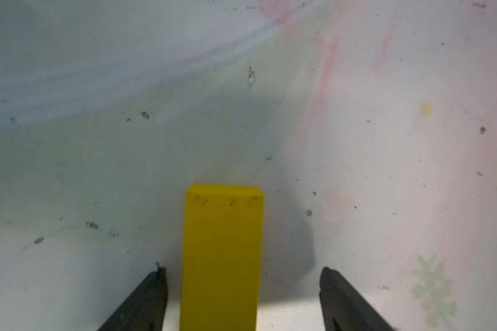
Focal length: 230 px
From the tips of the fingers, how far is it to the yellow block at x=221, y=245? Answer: 0.022 m.
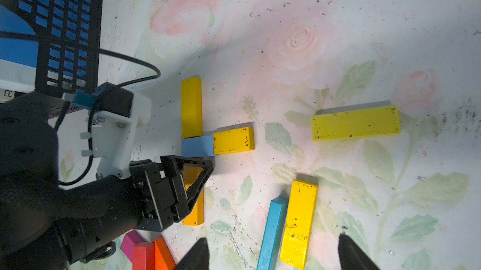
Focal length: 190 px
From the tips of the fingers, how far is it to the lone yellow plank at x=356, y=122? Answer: 0.163 m.
